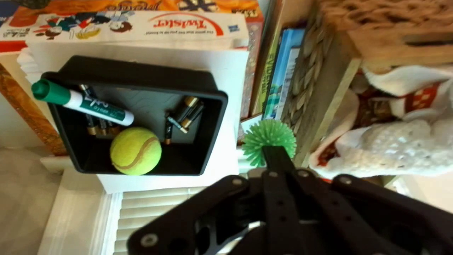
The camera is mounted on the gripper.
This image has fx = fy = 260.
Question: If something struck the tennis ball seen at (136,149) on its right as seen in the photo, would the tennis ball seen at (136,149) move toward the edge or the middle of the frame?
Answer: The edge.

Question: Seen from the camera, does reaching the tennis ball seen at (136,149) from its left put the hand between the green spiky ball seen at (269,133) and the tennis ball seen at (136,149)?
Answer: No.

